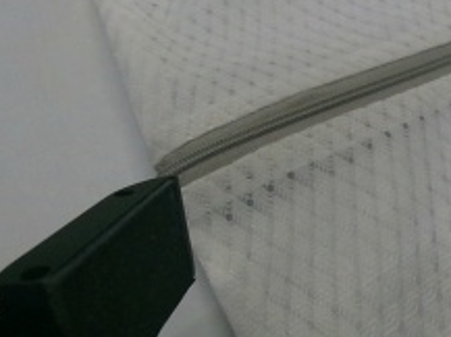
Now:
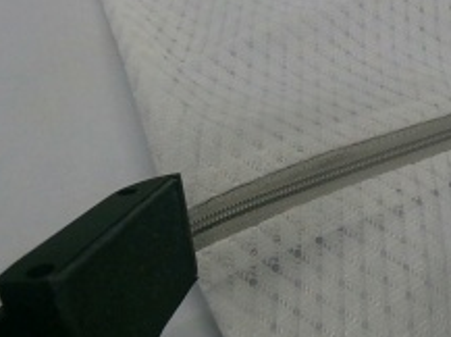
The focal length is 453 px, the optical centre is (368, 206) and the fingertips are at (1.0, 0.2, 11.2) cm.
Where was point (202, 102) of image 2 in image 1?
[179, 57]
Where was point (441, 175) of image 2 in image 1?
[411, 109]
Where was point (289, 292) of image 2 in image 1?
[263, 223]
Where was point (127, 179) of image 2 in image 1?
[116, 142]
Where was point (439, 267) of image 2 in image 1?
[408, 194]
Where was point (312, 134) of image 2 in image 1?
[283, 78]
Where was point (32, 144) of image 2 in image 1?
[27, 110]
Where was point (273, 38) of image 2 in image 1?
out of view
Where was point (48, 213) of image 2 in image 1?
[44, 170]
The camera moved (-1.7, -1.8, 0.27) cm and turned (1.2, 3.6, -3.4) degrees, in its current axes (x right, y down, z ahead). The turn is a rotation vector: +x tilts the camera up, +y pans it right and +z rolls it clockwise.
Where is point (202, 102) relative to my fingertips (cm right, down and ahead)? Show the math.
Same point in image 1: (179, 57)
Lens distortion: small
Without the rotation = (179, 57) rotated by (-1.2, -3.6, 3.4) degrees = (155, 51)
Parallax in y = 51 - 102 = -51 px
Pixels from centre = 51 - 206 = -155 px
Depth = (focal length × move down - pixels from centre × move ahead) / parallax = (453 × (-1.8) - (-155) × 0.27) / (-51) = (-815.4 - (-41.85)) / (-51) = -773.55 / (-51) = 15.2 cm
Right of the camera = (x - centre x) × depth / focal length = (202 - 368) × 15.2 / 453 = -5.6 cm
Down from the camera = (y - centre y) × depth / focal length = (102 - 206) × 15.2 / 453 = -3.5 cm
Offset = (right, down, depth) - fingertips = (-5.6, -3.5, 15.2) - (1.0, 0.2, 11.2) = (-6.6, -3.7, 4.0) cm
If I closed now, would that point be between the fingertips? no
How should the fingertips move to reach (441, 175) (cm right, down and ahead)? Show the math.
Same point in image 1: (411, 109)
Lens distortion: small
Without the rotation = (411, 109) rotated by (-1.2, -3.6, 3.4) degrees = (388, 121)
Parallax in y = 121 - 175 = -54 px
Pixels from centre = 121 - 206 = -85 px
Depth = (focal length × move down - pixels from centre × move ahead) / parallax = (453 × (-1.8) - (-85) × 0.27) / (-54) = (-815.4 - (-22.95)) / (-54) = -792.45 / (-54) = 14.7 cm
Right of the camera = (x - centre x) × depth / focal length = (441 - 368) × 14.7 / 453 = 2.4 cm
Down from the camera = (y - centre y) × depth / focal length = (175 - 206) × 14.7 / 453 = -1.0 cm
Offset = (right, down, depth) - fingertips = (2.4, -1.0, 14.7) - (1.0, 0.2, 11.2) = (1.4, -1.2, 3.5) cm
If I closed now, would that point be between the fingertips? no
